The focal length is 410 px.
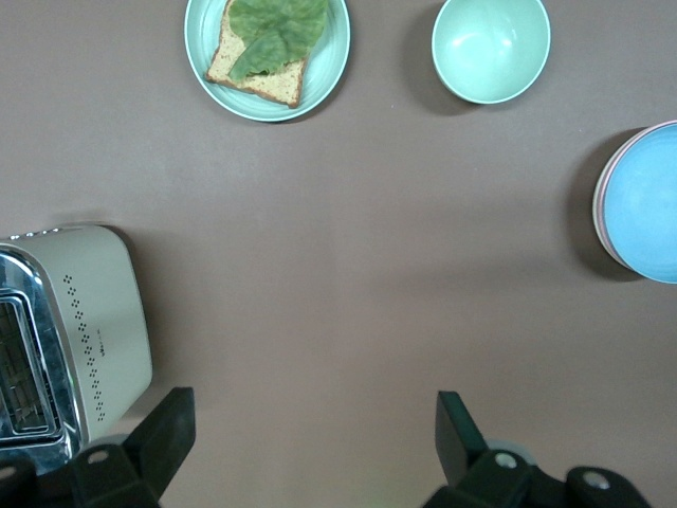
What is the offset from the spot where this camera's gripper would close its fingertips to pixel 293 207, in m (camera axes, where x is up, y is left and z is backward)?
(0.130, 0.054, -0.386)

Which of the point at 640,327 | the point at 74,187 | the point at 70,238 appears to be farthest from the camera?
the point at 640,327

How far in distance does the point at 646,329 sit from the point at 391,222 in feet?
1.31

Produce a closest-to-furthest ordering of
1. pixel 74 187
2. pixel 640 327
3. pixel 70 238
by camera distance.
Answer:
pixel 70 238, pixel 74 187, pixel 640 327

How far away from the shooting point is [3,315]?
413 mm

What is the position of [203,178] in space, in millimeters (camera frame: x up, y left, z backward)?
(107, 184, -543)

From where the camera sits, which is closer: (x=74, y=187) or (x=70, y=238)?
(x=70, y=238)

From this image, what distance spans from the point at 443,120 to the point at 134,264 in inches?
18.10

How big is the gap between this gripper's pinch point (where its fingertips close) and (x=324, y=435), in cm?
49.3

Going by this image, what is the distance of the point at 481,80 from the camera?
0.51 m

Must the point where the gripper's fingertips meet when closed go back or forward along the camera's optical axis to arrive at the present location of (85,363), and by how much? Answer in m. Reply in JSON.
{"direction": "forward", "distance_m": 0.266}

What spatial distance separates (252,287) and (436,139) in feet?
1.04

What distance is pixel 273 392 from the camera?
0.60 meters

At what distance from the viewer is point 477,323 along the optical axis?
1.904 feet

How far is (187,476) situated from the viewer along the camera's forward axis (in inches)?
24.72

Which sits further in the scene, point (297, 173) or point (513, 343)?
point (513, 343)

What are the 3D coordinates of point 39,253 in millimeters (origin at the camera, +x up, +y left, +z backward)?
(5, 303, -407)

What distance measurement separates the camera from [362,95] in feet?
1.72

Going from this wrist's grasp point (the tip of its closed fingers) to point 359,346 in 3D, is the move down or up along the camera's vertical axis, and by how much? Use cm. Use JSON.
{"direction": "down", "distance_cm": 6.3}

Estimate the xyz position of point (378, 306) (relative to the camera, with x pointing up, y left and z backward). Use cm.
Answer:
(-6.7, -5.1, -57.5)

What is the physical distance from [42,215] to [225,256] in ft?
0.83

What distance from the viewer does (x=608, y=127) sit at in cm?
53.1

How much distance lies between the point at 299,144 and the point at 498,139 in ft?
0.85

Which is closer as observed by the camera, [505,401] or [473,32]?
[473,32]

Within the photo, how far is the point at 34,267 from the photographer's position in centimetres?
39.2

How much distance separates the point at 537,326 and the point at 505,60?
0.36m

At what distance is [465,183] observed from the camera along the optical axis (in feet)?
1.79
